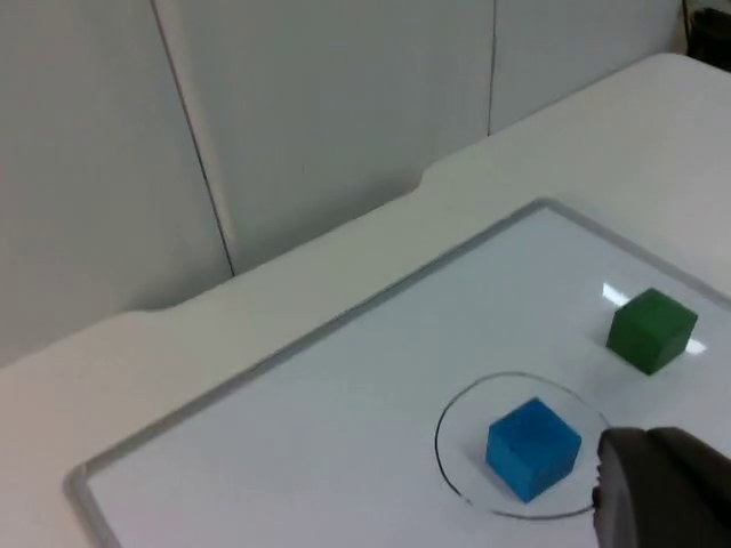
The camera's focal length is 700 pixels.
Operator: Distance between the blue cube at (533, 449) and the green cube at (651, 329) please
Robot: approx. 165 millimetres
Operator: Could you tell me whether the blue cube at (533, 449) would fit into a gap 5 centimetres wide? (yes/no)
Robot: no
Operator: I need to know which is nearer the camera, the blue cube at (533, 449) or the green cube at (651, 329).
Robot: the blue cube
